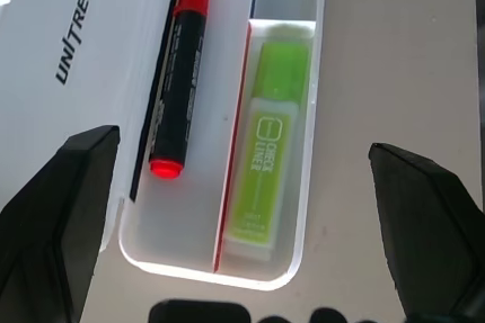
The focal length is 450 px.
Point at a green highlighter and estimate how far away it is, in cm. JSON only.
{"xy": [280, 80], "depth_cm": 22.8}
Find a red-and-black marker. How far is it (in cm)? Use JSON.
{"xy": [173, 115], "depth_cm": 23.1}
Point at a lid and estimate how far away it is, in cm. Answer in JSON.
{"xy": [62, 61], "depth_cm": 20.2}
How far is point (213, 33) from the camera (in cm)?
25.6
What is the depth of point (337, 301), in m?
0.200
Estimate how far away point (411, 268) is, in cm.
9.6
